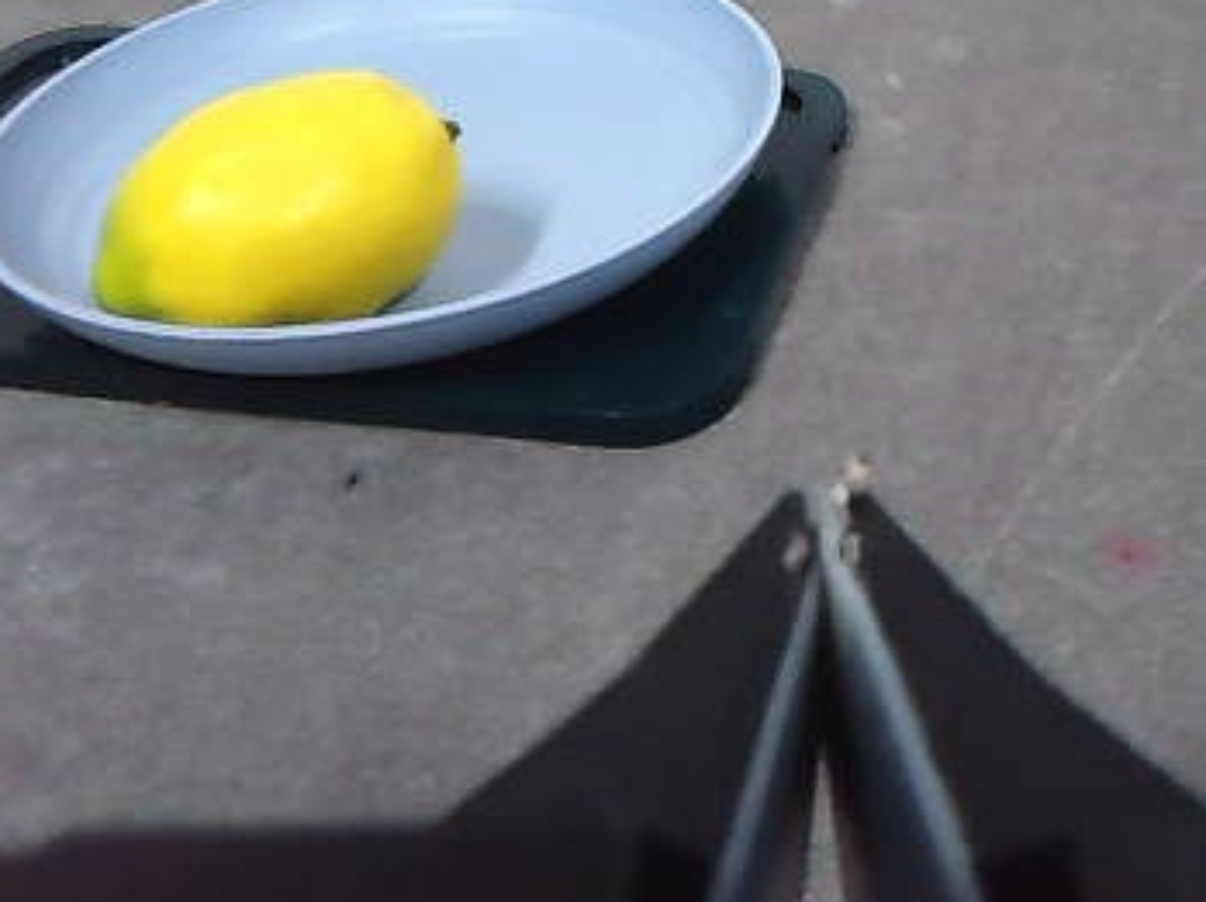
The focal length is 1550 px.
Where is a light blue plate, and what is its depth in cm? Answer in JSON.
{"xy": [596, 81], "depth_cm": 44.4}
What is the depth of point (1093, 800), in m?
0.082
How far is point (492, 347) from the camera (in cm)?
35.4
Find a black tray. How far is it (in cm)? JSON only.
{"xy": [661, 357], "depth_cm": 34.8}
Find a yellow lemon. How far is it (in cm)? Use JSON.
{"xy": [285, 195], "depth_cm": 32.5}
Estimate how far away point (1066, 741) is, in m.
0.089
